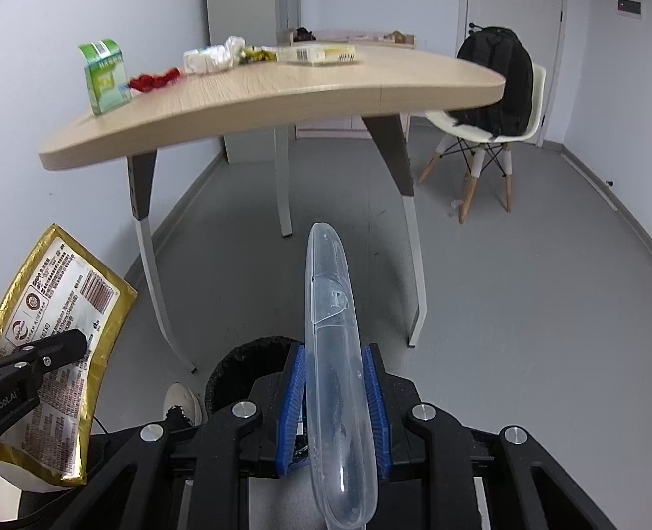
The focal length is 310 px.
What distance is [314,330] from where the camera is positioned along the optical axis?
13.9cm

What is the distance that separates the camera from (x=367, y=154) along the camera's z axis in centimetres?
181.8

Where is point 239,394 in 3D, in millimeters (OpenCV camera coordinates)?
(-192, 283, 609)

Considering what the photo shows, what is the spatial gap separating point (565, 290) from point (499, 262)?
0.327 metres

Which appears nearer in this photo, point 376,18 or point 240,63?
point 240,63

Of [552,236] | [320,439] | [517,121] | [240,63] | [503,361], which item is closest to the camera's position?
[320,439]

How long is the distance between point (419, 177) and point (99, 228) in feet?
4.775

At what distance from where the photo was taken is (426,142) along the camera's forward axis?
198.9cm

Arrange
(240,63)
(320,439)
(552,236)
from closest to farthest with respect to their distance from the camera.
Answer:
(320,439), (240,63), (552,236)

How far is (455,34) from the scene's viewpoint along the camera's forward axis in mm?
1703

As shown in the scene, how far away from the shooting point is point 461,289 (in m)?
1.000

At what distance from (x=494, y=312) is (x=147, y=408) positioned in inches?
45.36

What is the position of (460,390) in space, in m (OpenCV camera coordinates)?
(0.372, 0.345, 0.735)

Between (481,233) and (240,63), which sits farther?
(481,233)

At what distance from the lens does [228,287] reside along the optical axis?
1049mm

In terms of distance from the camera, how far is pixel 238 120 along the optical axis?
0.178m

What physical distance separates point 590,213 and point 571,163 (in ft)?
3.168

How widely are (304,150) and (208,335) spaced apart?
4.621 feet

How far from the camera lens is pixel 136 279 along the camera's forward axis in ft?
3.533

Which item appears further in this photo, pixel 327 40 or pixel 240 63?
pixel 327 40

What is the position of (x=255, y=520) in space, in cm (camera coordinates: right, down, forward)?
(-17.2, 58.8, 50.8)

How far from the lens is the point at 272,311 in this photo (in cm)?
96.5

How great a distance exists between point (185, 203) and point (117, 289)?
4.657 ft
